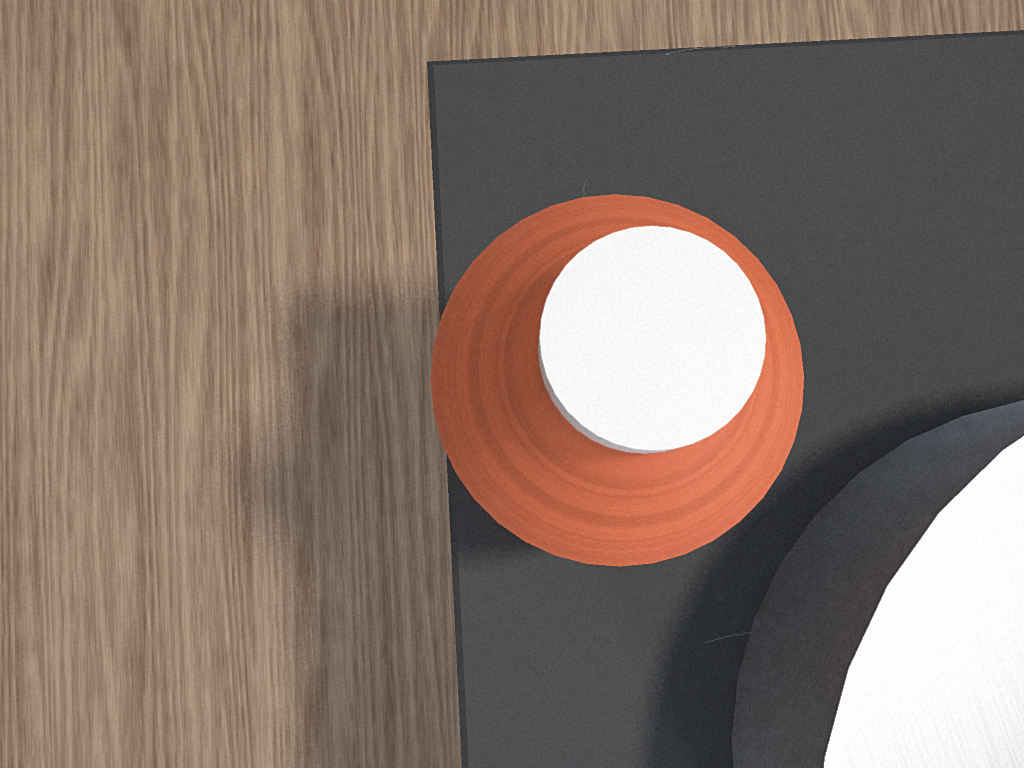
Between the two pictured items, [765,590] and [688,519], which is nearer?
[688,519]

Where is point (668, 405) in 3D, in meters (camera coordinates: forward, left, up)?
(0.174, -0.021, -0.003)

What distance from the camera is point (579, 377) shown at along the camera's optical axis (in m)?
0.17

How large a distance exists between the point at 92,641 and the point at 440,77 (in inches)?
34.18

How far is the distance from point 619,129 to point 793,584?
0.452 ft

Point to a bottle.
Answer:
[620, 377]

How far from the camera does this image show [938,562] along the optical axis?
1.192 ft

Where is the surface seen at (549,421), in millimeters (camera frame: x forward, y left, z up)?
(201, -6, -6)

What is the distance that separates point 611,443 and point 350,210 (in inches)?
39.35

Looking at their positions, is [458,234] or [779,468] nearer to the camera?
[779,468]

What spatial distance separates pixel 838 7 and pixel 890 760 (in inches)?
36.89

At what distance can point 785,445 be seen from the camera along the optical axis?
23.1 cm

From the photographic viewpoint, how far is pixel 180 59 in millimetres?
1163

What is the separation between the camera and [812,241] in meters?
0.38

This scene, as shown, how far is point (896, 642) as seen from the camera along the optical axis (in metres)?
0.36

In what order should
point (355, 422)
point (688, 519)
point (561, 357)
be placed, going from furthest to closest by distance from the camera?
point (355, 422), point (688, 519), point (561, 357)

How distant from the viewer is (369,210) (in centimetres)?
115.2

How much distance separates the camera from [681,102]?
38.0cm
